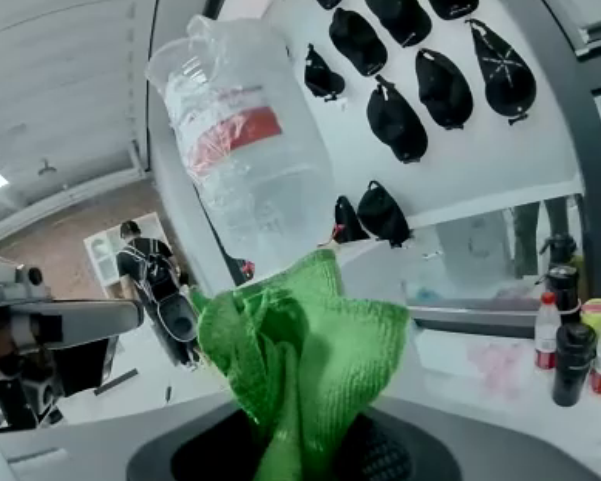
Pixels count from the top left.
What is the Euclidean distance between the surface at (150,147) and the bottle @ (247,139)?
~3.135 m.
What is the Euclidean distance between the surface at (271,249) and the surface at (260,163)?
~0.137 m.
What is the Euclidean distance between the surface at (101,197) and the surface at (328,215)?
~3.617 m.
What is the Euclidean distance between the surface at (319,146) and the surface at (105,136)?
~3.219 m.
